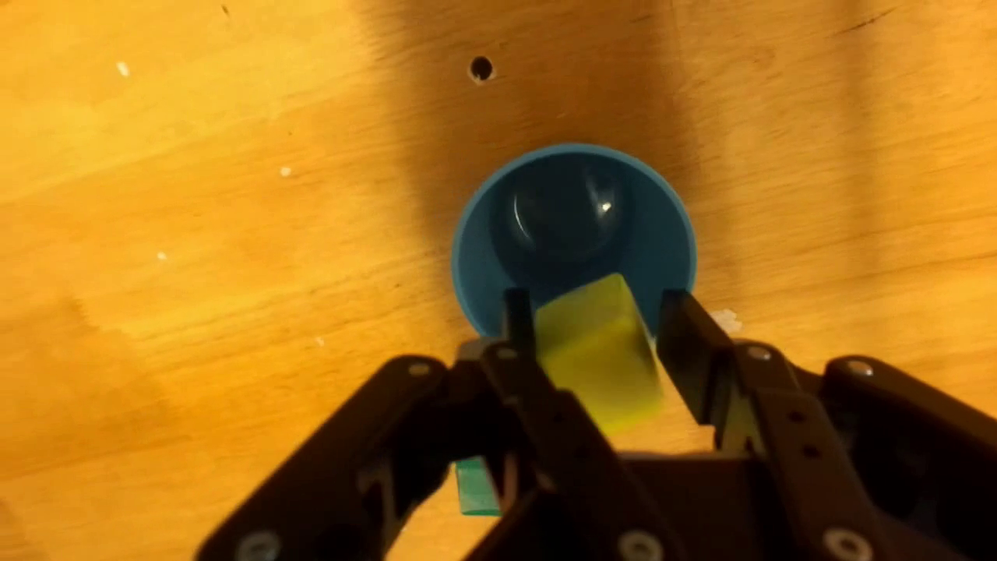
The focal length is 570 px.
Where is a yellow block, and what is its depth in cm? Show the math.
Location: (599, 359)
Opposite edges: (570, 292), (626, 428)
Size in the image = √((626 − 570)² + (428 − 292)²) = 147 px
Actual size ≈ 4.2 cm
Distance = focal length × actual size / size in the image = 570 × 4.2 / 147 = 16.3 cm
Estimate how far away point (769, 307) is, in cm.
27.2
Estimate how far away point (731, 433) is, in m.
0.114
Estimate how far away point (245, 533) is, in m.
0.077
